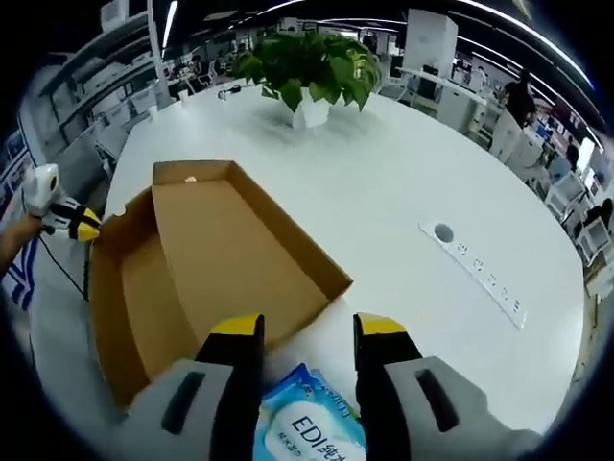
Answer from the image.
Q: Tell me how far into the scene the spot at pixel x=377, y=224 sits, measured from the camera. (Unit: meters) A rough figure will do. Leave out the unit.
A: 0.31
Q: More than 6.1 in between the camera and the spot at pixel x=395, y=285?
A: Yes.
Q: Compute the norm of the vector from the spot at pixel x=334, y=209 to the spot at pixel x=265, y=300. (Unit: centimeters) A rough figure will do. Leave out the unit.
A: 19
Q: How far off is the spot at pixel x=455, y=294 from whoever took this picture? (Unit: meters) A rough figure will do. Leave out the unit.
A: 0.23
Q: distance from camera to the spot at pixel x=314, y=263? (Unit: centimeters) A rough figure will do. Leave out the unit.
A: 24
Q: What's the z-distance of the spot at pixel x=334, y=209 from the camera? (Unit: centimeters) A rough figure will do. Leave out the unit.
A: 33
